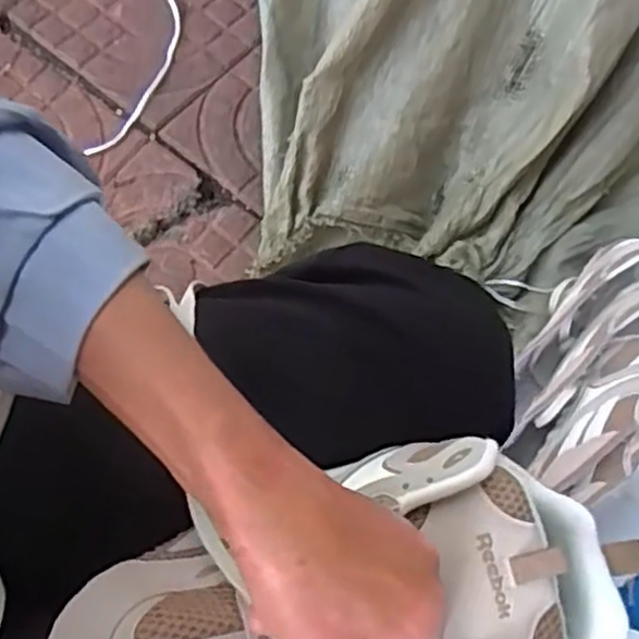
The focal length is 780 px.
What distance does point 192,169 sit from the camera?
0.89 metres

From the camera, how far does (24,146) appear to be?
0.925ft

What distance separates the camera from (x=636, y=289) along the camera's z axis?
26.96 inches

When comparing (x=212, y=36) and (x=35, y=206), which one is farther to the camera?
(x=212, y=36)

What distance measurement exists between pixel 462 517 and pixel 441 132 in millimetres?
567

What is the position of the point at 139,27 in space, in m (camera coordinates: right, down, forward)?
(-0.221, -0.358, 0.969)

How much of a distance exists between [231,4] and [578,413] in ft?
2.21

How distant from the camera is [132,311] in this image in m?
0.27

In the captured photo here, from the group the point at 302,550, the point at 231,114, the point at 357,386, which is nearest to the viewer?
the point at 302,550

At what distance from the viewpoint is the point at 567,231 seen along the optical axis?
80.7cm

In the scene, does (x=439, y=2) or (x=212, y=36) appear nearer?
(x=439, y=2)

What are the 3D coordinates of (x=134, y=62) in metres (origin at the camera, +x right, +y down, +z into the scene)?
(-0.221, -0.306, 0.941)

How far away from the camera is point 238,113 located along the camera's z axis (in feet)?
3.03

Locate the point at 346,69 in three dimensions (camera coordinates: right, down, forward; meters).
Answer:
(0.027, -0.248, 0.781)

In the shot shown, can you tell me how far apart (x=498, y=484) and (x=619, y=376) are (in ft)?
1.10

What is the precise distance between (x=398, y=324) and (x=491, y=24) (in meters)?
0.54

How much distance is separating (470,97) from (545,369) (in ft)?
0.96

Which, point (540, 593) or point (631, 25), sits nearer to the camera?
point (540, 593)

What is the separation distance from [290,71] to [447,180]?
202 millimetres

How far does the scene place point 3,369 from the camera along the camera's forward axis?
0.29 metres

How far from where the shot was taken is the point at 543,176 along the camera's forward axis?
81.0 centimetres

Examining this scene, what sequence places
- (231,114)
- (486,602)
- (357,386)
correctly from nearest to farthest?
(486,602) < (357,386) < (231,114)

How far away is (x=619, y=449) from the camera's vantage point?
23.28 inches
